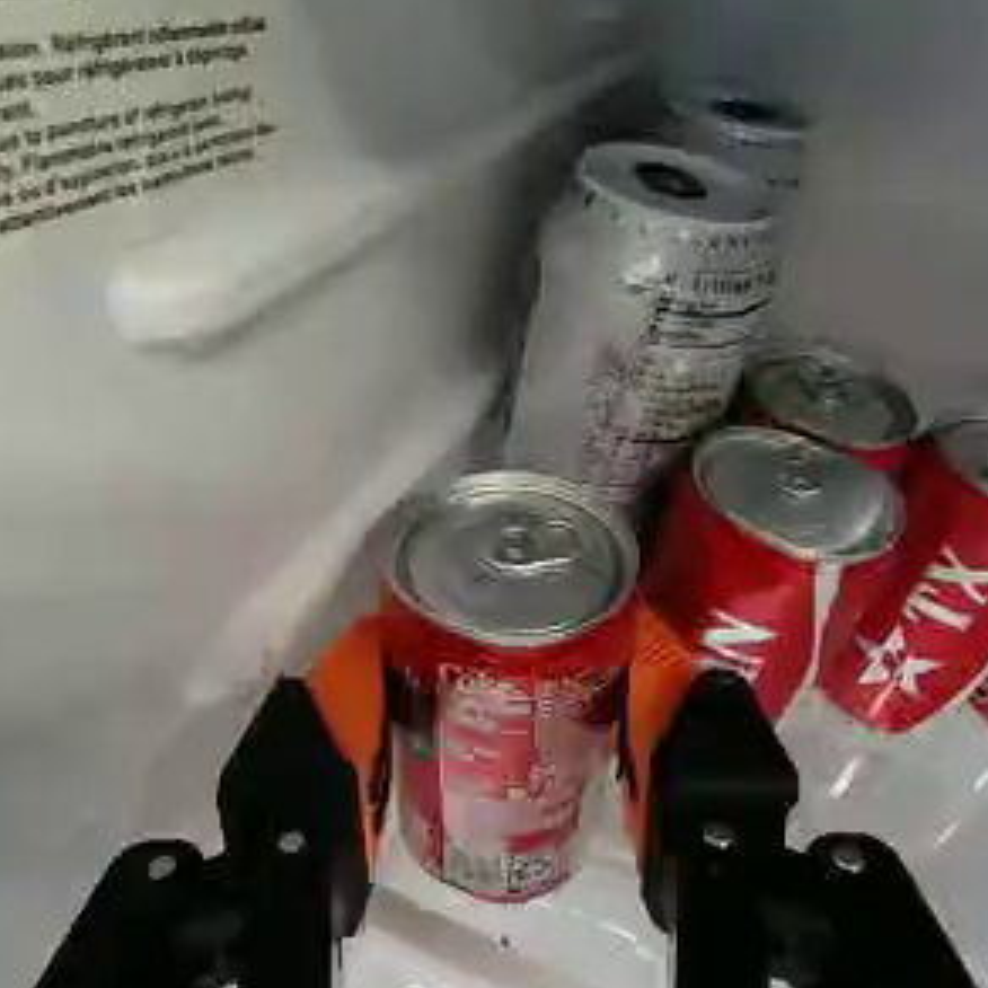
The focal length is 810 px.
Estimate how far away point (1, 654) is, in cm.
11.1
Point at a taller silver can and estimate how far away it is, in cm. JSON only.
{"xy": [658, 241], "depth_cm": 19.8}
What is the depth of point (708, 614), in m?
0.201
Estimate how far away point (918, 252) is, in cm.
33.1
